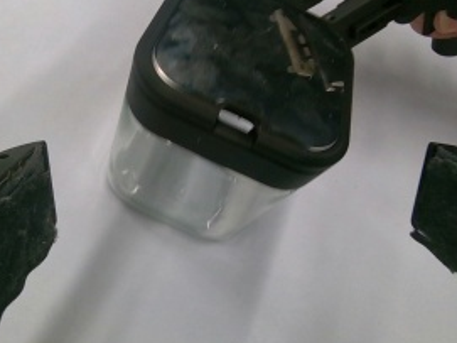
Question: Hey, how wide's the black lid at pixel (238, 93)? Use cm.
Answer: about 7.2 centimetres

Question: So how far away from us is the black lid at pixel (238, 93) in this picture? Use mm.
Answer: about 111 millimetres

